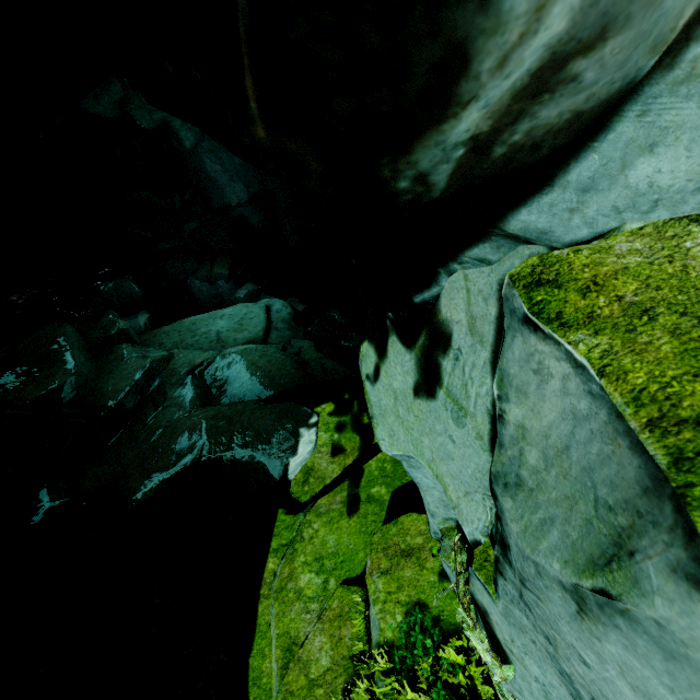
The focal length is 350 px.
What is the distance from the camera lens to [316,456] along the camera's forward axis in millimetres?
7379

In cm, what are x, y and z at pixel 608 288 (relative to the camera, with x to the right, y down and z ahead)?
(73, -17, 99)

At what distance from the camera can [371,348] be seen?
3312 millimetres

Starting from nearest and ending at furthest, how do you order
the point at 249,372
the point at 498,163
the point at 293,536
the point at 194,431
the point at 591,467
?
1. the point at 498,163
2. the point at 591,467
3. the point at 293,536
4. the point at 194,431
5. the point at 249,372

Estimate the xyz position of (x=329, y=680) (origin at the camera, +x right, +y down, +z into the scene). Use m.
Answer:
(-0.25, 4.07, 4.30)

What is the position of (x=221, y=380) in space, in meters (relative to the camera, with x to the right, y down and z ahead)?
(-3.85, 0.90, 10.49)

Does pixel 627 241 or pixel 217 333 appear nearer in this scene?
pixel 627 241

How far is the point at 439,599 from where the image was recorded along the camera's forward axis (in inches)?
154

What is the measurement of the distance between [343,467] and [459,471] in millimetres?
5036

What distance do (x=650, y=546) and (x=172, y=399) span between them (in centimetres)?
1106

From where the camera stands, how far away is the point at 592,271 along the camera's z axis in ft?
3.40

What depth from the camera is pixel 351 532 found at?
572 centimetres

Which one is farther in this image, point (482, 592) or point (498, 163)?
point (482, 592)

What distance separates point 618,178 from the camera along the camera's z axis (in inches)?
41.2

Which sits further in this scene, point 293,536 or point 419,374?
point 293,536

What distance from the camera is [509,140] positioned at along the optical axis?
0.71 metres

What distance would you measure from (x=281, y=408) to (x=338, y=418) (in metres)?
1.51

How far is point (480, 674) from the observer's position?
139 inches

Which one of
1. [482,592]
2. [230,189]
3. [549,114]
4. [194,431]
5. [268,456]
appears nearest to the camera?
[549,114]

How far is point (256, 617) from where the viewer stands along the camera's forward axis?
5.34m

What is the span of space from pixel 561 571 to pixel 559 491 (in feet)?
0.75

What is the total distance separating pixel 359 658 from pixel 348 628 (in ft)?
1.97

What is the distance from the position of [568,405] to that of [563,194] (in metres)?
0.71
